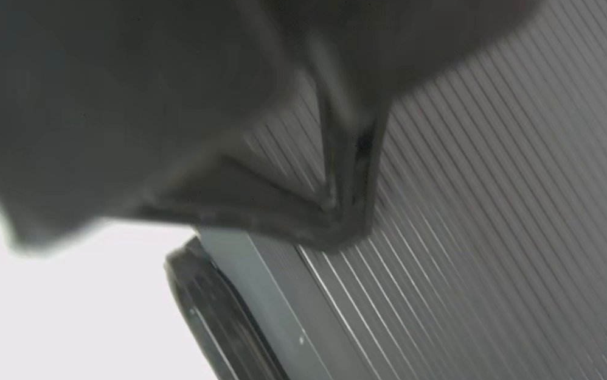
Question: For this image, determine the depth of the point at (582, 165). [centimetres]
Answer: 17.7 centimetres

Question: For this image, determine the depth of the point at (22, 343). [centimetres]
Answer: 18.3 centimetres

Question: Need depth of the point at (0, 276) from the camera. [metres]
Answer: 0.190 metres

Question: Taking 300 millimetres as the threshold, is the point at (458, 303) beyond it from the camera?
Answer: Nope

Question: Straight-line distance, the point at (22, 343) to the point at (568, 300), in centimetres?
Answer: 23.9 centimetres

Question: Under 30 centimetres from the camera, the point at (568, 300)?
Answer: Yep

